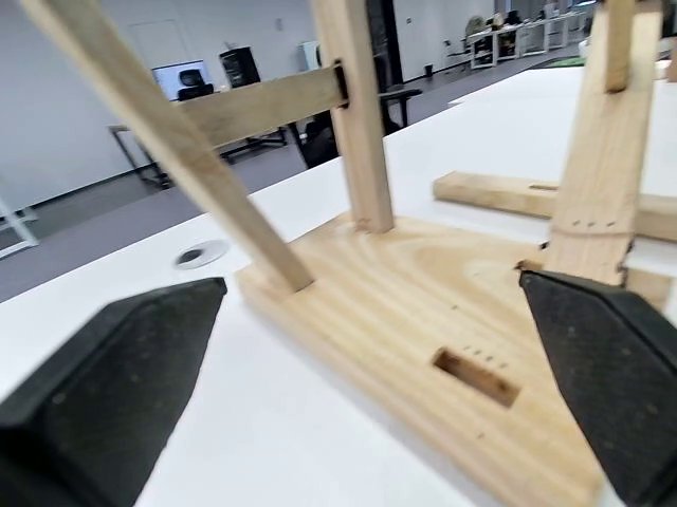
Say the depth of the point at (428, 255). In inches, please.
Roughly 9 inches.
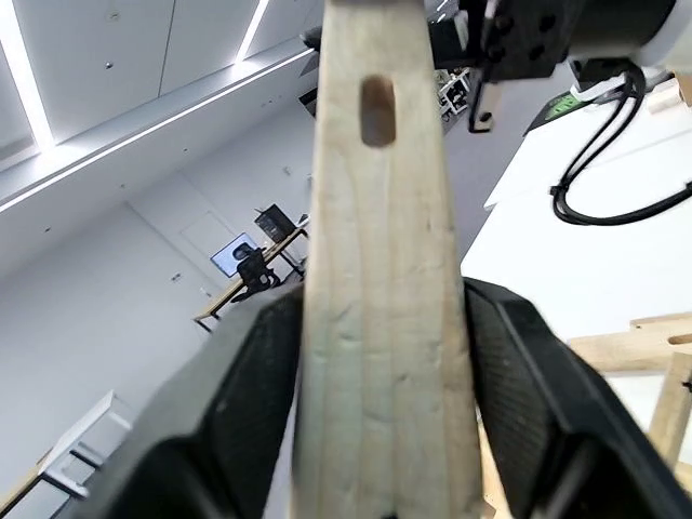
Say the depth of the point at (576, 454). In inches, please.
Roughly 2 inches.
